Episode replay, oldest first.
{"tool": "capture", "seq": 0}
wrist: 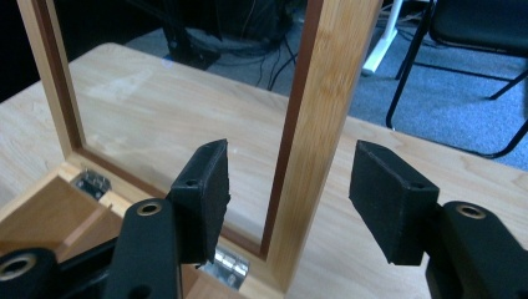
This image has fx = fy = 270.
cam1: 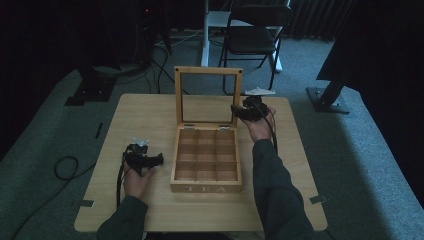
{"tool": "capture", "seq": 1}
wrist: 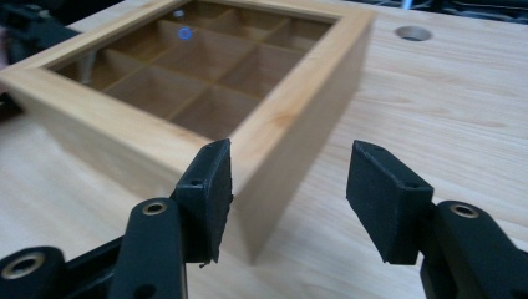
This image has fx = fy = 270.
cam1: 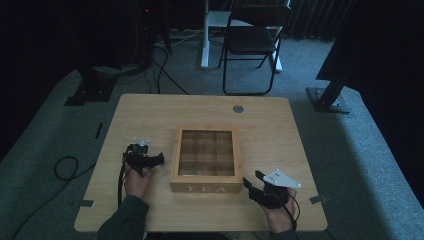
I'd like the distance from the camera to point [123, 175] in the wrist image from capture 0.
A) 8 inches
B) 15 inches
A) 8 inches
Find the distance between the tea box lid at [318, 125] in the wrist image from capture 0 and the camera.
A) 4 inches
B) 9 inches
A) 4 inches
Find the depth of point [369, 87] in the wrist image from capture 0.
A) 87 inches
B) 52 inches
B) 52 inches
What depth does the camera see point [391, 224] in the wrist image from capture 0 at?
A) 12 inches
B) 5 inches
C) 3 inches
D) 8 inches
C) 3 inches
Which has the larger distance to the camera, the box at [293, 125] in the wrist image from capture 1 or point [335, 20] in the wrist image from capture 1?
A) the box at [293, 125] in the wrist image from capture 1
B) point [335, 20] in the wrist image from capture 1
B) point [335, 20] in the wrist image from capture 1
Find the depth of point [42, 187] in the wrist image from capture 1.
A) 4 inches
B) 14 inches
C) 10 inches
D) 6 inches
C) 10 inches
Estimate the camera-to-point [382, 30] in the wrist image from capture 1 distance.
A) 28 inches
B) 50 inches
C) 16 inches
C) 16 inches
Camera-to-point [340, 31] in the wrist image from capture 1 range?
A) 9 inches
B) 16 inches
A) 9 inches
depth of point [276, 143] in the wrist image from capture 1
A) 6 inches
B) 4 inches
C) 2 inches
A) 6 inches
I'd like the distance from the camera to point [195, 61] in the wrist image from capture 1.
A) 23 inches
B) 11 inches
B) 11 inches
